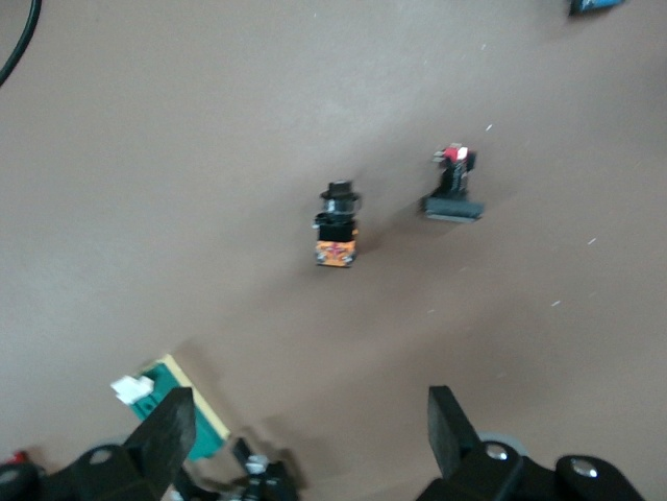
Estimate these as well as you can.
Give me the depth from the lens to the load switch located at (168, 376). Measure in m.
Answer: 0.433 metres.
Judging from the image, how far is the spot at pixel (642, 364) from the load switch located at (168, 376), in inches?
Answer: 19.3 inches.
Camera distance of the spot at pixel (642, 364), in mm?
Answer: 400 millimetres.
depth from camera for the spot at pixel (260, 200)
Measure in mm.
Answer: 389 millimetres.
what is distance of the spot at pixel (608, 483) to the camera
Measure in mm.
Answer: 90 millimetres.
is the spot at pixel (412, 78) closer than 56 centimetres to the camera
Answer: Yes.
